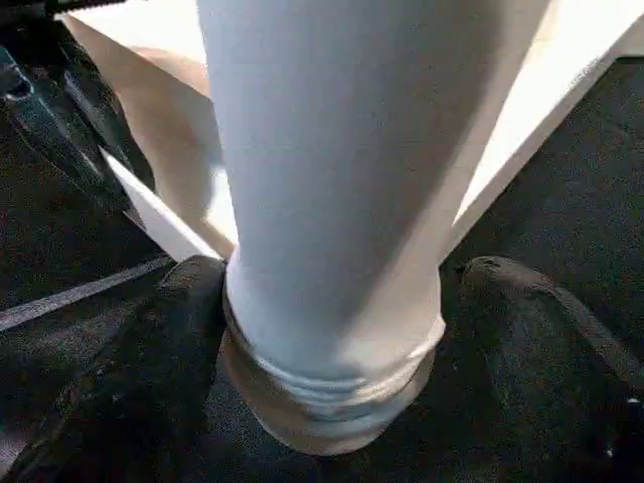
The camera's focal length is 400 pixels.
1. Work out how far pixel (471,358) is from pixel (258,437). Measure in cm.
8 cm.
2. Please identify which of pixel (364,458) and pixel (471,358) is nearest the camera.
Pixel (364,458).
3. From where this photo was taken, how far away is pixel (606,312), in cm?
16 cm.
4. Does pixel (258,437) sit beyond the 9 cm mark from the camera? Yes or no?
Yes.
5. Estimate how far from the lens pixel (155,270) is. Measure in cm.
16 cm.
